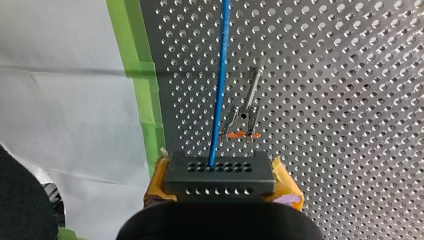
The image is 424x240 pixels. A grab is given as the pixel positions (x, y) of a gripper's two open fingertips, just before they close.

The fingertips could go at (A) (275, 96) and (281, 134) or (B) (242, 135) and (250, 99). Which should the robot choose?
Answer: B

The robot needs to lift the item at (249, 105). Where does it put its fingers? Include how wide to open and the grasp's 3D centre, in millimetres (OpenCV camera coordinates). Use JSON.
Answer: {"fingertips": [[236, 100], [248, 141]], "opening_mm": 50, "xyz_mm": [30, -7, 309]}

